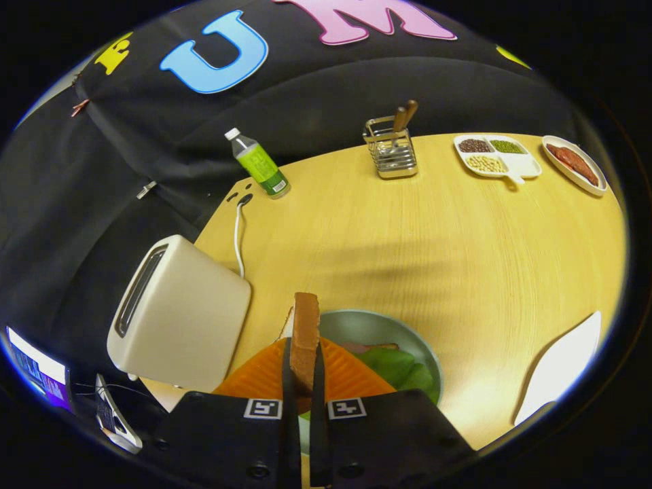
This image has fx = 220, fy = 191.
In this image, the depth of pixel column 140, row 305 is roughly 6.3 inches.
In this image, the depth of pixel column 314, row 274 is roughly 12.2 inches.
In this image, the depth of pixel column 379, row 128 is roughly 14.7 inches.
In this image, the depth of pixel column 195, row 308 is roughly 8.6 inches.
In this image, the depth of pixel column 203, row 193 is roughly 32.9 inches.
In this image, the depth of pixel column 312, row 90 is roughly 17.1 inches.
